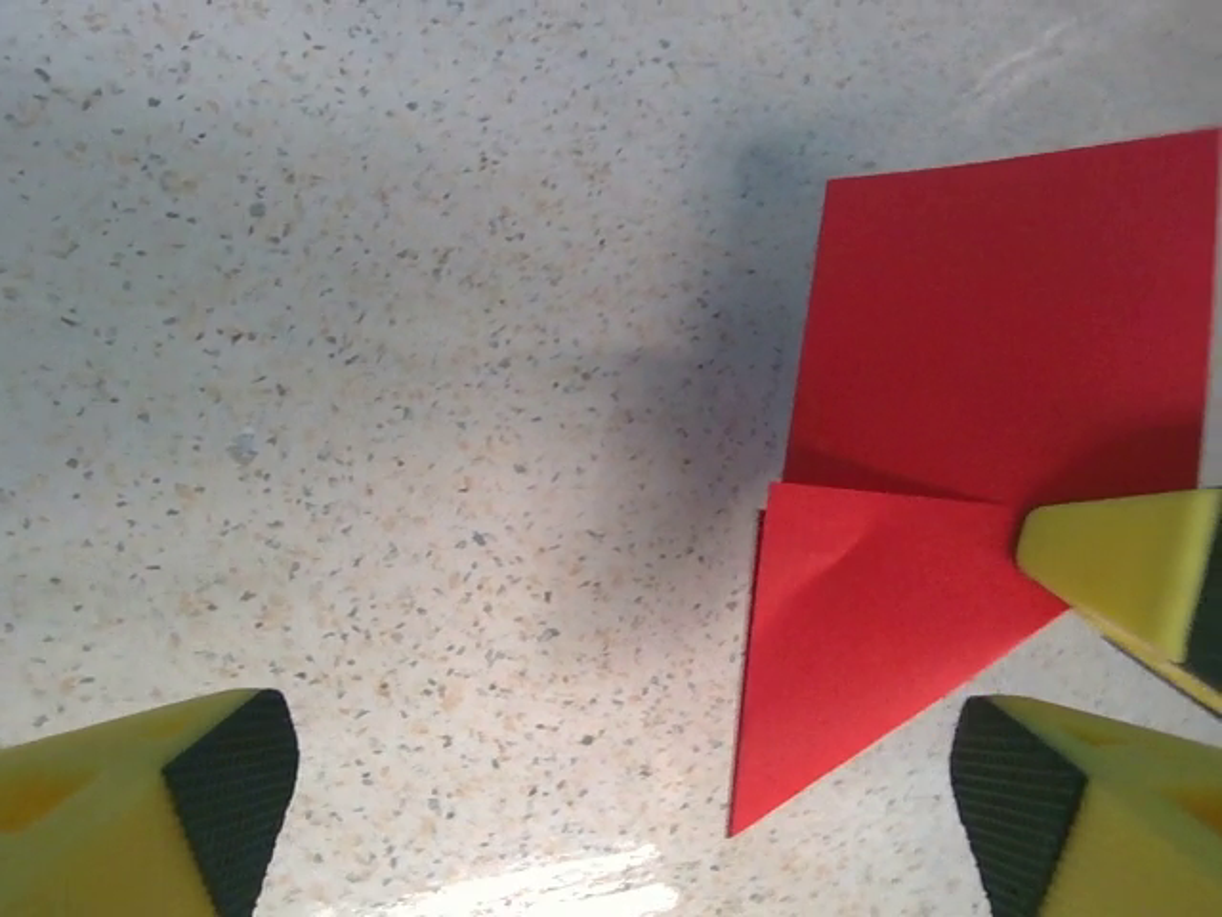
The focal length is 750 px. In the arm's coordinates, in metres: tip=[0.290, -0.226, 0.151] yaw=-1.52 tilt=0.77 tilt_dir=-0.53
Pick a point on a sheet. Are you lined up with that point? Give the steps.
Sheet: pixel (974, 325)
Spot straight below the gripper: (397, 637)
Gap right in the image ≈ 0.124 m
Gap up in the image ≈ 0.084 m
Image right, in the arm's axes = (cos(yaw), sin(yaw)) = (cos(-1.52), sin(-1.52)) = (0.051, -0.999)
Image up, in the arm's axes = (-sin(yaw), cos(yaw)) = (0.999, 0.051)
Move = gap right × image right + gap up × image up = 0.124 × (0.051, -0.999) + 0.084 × (0.999, 0.051) = (0.090, -0.120) m
New position = tip + move = (0.290, -0.226) + (0.090, -0.120) = (0.380, -0.346) m
Length of the move = √(0.090² + (-0.120)²) = 0.150 m
Lined up (within 0.02 m)? 0.150 ≥ 0.02, so no
